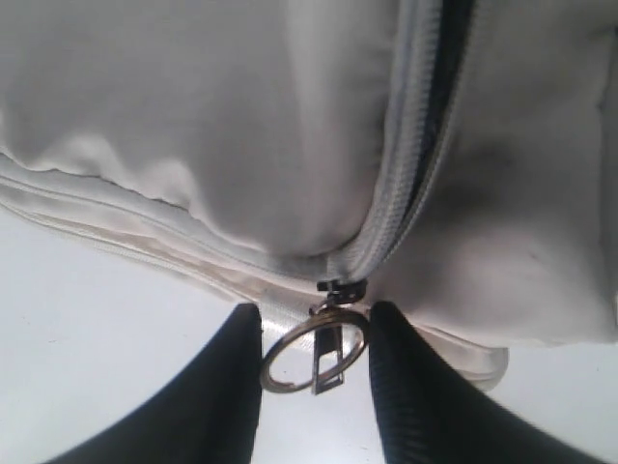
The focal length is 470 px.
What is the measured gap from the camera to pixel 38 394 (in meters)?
0.57

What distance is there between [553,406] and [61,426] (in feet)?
1.77

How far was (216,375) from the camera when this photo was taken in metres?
0.09

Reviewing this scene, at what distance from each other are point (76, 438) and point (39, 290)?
18.6 cm

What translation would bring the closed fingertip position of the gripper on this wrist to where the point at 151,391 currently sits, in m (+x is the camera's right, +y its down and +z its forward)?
(-0.154, 0.145, 0.350)

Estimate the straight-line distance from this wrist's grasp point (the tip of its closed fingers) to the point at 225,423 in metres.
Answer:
0.05

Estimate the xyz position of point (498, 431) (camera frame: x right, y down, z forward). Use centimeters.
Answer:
(2.7, 3.1, 6.7)

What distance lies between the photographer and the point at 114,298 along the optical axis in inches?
18.02

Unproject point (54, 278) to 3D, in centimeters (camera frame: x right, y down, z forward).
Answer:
(-26.0, 7.0, 49.5)

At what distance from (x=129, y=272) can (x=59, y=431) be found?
0.28m

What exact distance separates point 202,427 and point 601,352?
270 mm

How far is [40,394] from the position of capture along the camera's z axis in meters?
0.57

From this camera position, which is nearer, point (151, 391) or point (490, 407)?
point (490, 407)

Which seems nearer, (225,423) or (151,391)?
(225,423)

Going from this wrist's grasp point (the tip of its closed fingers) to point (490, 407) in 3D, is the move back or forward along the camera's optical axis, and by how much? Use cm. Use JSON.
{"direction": "back", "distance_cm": 4.7}

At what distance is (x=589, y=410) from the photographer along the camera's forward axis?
0.28m

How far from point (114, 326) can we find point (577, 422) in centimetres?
39.6

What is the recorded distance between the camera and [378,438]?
35.6cm

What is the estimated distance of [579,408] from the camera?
0.28 m

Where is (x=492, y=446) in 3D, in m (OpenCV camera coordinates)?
(0.024, 0.030, 0.062)

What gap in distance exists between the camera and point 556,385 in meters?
0.28

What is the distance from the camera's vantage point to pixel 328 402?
1.208ft

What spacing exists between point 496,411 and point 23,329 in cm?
60.2
